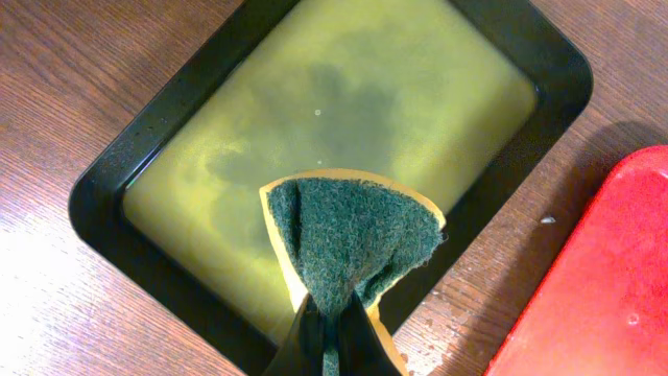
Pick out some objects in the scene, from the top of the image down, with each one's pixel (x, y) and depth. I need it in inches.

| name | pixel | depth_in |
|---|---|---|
| black baking tray | [563, 78] | 8.5 |
| red plastic tray | [601, 308] | 9.8 |

